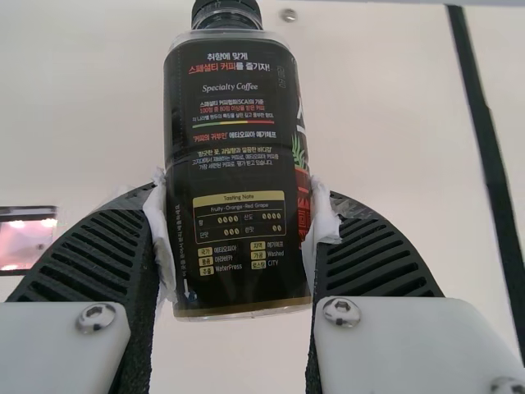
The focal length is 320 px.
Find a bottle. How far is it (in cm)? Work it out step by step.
Pixel: (238, 176)
Opposite edges: (166, 161), (307, 157)
Apparent span = √((307 - 166)² + (161 - 157)²) = 141 px
Real span ≈ 5.0 cm
Distance from the camera = focal length · real span / apparent span = 320 · 5.0 / 141 = 11.3 cm
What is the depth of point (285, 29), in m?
0.302
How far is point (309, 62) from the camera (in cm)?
29.6
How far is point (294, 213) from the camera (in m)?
0.108
